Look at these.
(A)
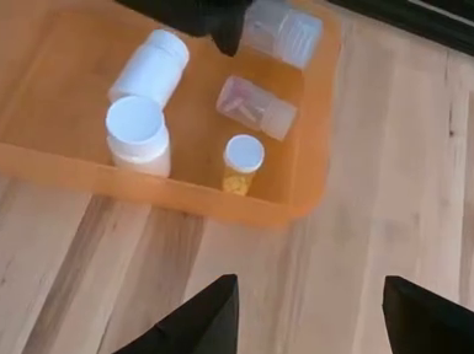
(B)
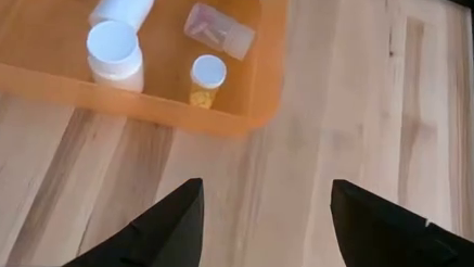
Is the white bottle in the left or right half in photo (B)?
Left
